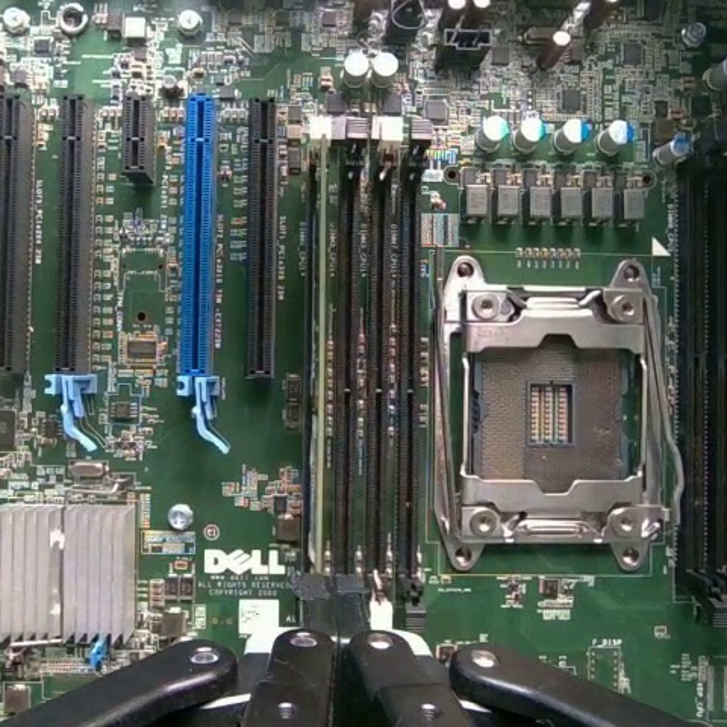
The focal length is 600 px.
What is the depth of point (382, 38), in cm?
20.1
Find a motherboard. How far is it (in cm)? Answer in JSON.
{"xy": [249, 302], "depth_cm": 19.6}
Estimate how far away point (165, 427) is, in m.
0.198
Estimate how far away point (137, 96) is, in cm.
19.0
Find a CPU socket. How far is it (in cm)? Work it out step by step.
Pixel: (549, 394)
Endpoints: (550, 287), (550, 544)
Size in the image = 544 - 287 = 257 px
Physical size ~ 8.4 cm
Distance = focal length * physical size / size in the image = 600 * 8.4 / 257 = 19.6 cm
